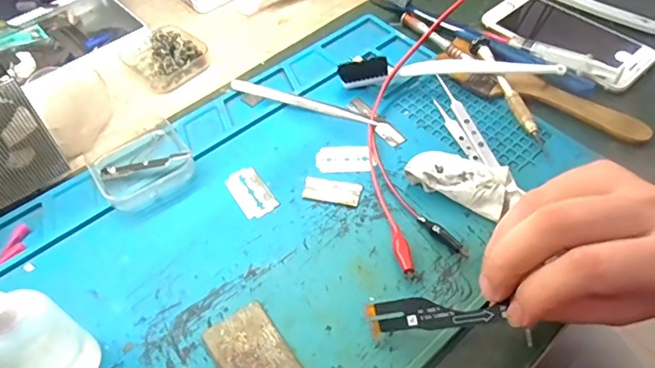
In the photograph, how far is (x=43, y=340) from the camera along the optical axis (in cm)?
22.9

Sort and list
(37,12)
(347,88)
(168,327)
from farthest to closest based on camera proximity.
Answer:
(37,12)
(347,88)
(168,327)

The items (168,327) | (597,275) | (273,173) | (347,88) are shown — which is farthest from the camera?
(347,88)

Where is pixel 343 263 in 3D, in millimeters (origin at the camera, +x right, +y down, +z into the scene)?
(10, 49, 301)

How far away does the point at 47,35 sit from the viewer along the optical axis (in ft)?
1.471

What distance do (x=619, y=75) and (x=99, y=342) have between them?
15.90 inches

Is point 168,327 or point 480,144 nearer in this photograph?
point 168,327

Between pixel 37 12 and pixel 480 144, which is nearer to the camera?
pixel 480 144

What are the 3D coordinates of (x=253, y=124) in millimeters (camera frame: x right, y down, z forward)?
(-56, -46, 374)

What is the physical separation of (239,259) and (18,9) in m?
0.350

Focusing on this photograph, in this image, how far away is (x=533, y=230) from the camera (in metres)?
0.215

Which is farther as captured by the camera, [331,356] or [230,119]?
[230,119]

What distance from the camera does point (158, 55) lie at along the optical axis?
16.74 inches

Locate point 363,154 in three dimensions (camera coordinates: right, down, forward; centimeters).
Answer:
(2.6, -2.1, 35.2)

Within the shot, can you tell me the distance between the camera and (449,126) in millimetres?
365

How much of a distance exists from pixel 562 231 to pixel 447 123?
0.554 ft

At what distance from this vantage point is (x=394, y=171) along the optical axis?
0.342 m

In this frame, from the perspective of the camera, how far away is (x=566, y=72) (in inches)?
14.98

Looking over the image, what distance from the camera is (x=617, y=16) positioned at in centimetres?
43.8

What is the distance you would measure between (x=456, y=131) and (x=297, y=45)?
0.549ft

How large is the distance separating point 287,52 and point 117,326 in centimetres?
26.2

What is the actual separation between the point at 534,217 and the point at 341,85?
214mm

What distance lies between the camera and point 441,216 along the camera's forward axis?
0.319m
